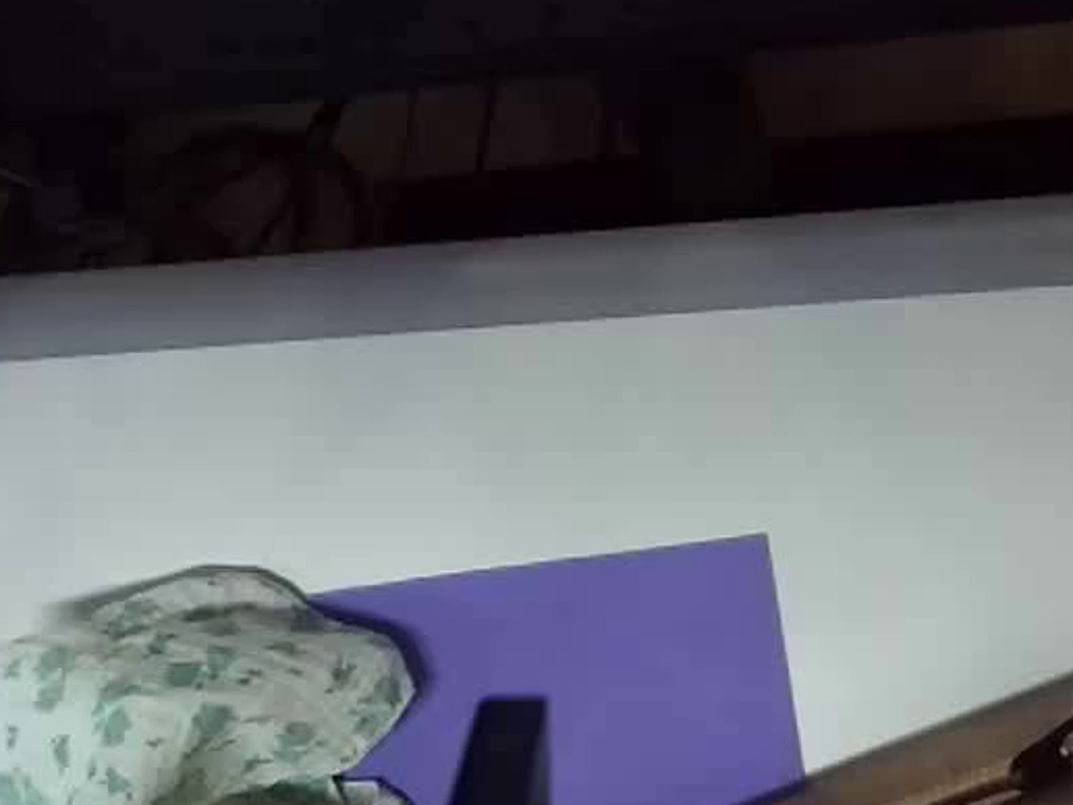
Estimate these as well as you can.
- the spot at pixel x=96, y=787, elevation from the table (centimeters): 7.2
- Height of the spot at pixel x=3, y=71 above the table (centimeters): 3.9
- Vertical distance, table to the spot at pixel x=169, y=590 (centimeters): 1.6
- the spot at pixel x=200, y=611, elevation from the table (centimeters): 2.1
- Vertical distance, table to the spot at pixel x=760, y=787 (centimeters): 0.0
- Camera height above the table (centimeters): 58.4
